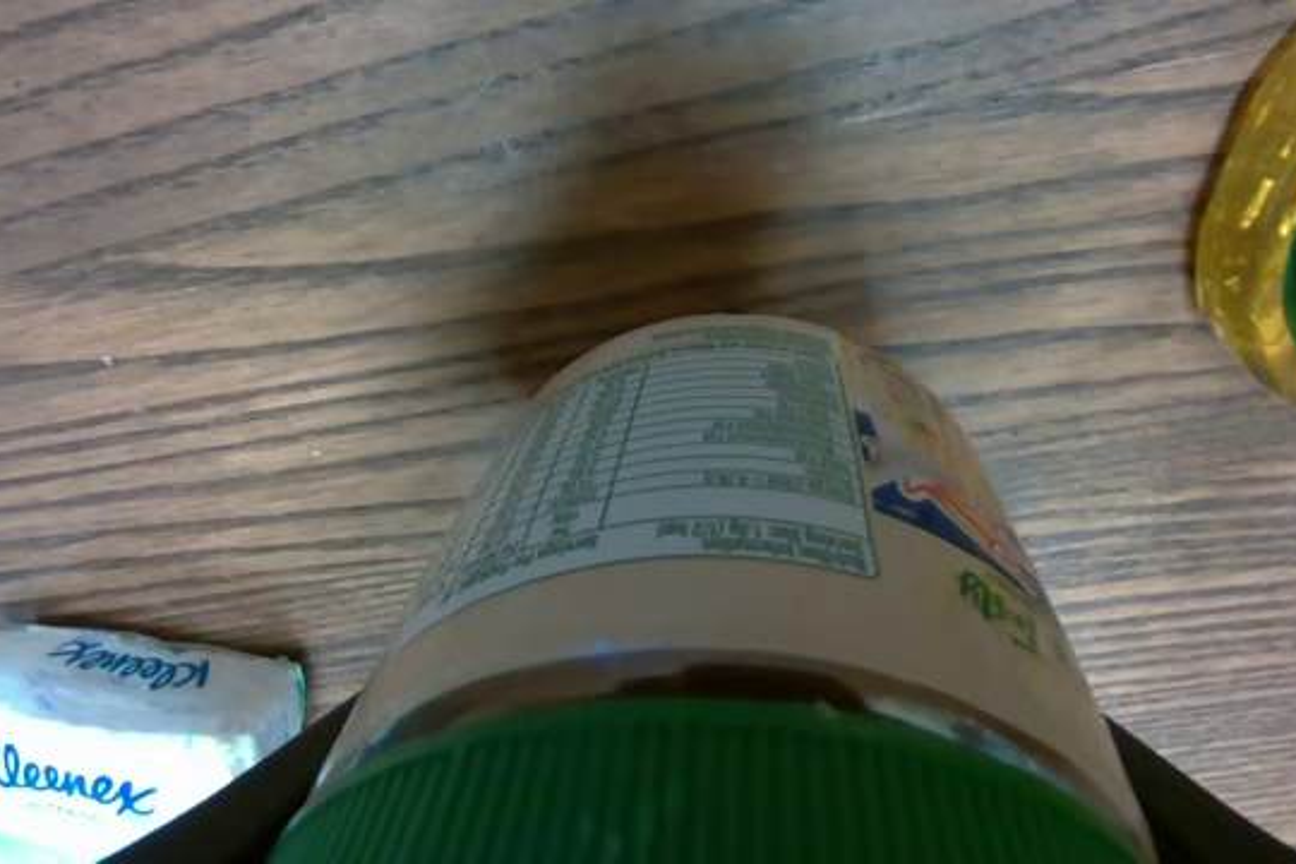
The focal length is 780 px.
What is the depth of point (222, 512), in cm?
13.2
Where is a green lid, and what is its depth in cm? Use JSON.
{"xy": [706, 781], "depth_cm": 4.5}
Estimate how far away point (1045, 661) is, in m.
0.061
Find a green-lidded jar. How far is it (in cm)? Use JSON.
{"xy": [728, 663], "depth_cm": 5.1}
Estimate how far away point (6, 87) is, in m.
0.105
